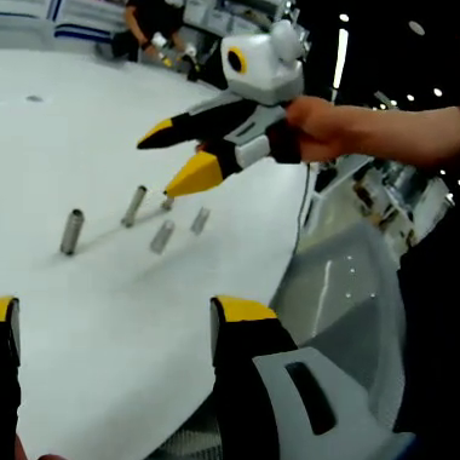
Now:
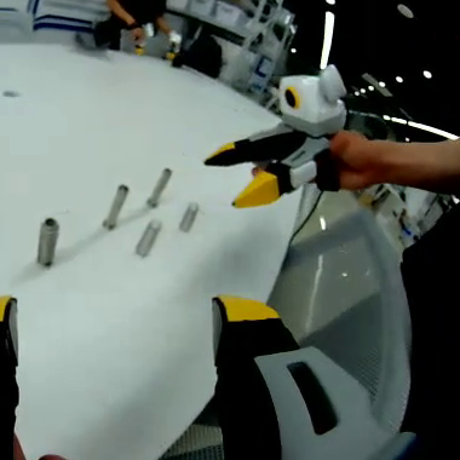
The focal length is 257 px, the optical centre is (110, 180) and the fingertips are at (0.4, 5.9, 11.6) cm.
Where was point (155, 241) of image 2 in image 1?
[169, 240]
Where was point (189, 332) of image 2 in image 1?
[192, 330]
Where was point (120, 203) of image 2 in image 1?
[138, 203]
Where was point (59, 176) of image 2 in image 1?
[81, 175]
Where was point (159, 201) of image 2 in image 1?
[172, 205]
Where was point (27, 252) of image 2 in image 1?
[50, 241]
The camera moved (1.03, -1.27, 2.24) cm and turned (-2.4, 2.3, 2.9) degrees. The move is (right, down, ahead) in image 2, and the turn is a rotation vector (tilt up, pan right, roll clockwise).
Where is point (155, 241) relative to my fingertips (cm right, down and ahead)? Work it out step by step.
Match in image 1: (169, 240)
Lens distortion: small
Without the rotation = (169, 240) rotated by (2.4, -2.3, -2.9) degrees = (160, 226)
Shift in y = 226 - 241 = -15 px
Pixels from centre = 226 - 180 = 46 px
Depth = (focal length * move down - pixels from centre * move ahead) / shift = (257 * (-1.27) - 46 * 2.24) / (-15) = (-326.39 - 103.04) / (-15) = -429.43 / (-15) = 28.6 cm
Right of the camera: about 5.1 cm
Down from the camera: about 7.0 cm
Offset = (right, down, depth) - fingertips = (5.1, 7.0, 28.6) - (0.4, 5.9, 11.6) = (4.7, 1.1, 17.0) cm
Between the fingers? no
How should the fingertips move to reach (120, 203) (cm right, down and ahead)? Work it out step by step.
Match in image 1: (138, 203)
Lens distortion: too large to triangulate
Estimated depth: about 26.8 cm
Right of the camera = (x - centre x) * depth / focal length = (120 - 110) * 26.8 / 257 = 1.0 cm
Down from the camera = (y - centre y) * depth / focal length = (203 - 180) * 26.8 / 257 = 2.4 cm
Offset = (right, down, depth) - fingertips = (1.0, 2.4, 26.8) - (0.4, 5.9, 11.6) = (0.6, -3.5, 15.2) cm
Between the fingers? no
